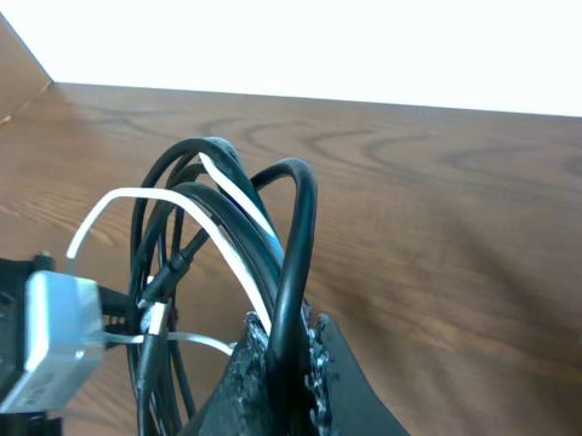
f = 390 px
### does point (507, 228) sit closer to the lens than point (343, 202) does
Yes

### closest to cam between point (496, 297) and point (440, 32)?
Point (496, 297)

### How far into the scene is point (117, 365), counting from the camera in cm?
43.4 cm

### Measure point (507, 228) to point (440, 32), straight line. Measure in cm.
25.6 cm

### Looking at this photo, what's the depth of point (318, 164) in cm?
55.7 cm

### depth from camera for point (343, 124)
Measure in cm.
59.8 cm

